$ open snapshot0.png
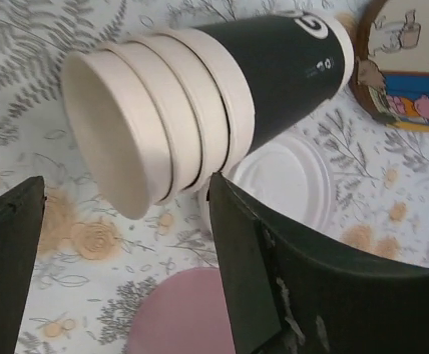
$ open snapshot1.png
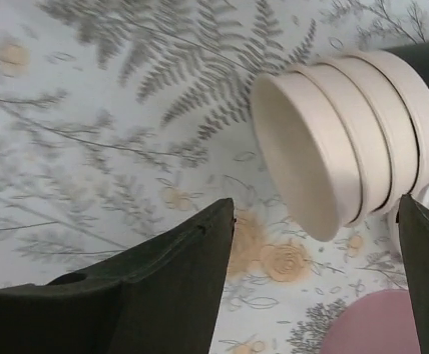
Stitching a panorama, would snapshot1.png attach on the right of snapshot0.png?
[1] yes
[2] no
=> [2] no
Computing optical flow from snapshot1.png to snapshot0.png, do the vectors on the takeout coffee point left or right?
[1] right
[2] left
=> [2] left
